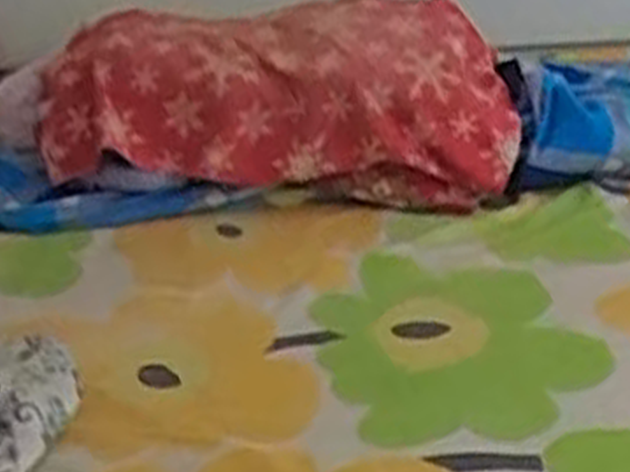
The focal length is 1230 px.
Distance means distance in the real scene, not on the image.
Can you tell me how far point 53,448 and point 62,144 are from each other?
1.987 feet

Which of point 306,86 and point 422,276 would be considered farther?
point 306,86

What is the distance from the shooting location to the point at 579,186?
5.027 ft

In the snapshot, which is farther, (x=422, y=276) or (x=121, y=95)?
(x=121, y=95)

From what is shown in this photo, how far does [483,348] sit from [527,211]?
0.345 meters

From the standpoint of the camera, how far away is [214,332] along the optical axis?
1.268 metres

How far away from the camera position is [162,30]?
1616 millimetres

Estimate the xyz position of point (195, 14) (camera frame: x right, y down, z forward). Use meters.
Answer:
(-0.157, -0.291, 1.632)

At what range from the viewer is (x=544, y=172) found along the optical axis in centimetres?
153.8

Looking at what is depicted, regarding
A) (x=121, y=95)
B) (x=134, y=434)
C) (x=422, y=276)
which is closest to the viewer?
(x=134, y=434)

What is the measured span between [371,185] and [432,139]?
0.094 meters

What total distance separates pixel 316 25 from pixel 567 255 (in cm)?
43.5

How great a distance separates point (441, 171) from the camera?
1.517m

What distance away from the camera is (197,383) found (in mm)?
1161

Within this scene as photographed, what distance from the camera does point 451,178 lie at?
1.519 m

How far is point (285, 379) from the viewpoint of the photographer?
1.153m

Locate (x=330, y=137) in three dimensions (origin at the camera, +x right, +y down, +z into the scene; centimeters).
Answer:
(2.0, -12.0, 150.8)

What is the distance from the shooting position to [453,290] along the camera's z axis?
1.322m

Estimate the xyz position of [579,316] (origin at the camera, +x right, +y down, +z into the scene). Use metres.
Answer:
(0.275, 0.084, 1.268)

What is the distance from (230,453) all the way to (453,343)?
0.927ft

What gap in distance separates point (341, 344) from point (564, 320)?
24.2 centimetres

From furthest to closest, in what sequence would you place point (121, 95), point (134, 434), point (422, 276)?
point (121, 95) → point (422, 276) → point (134, 434)
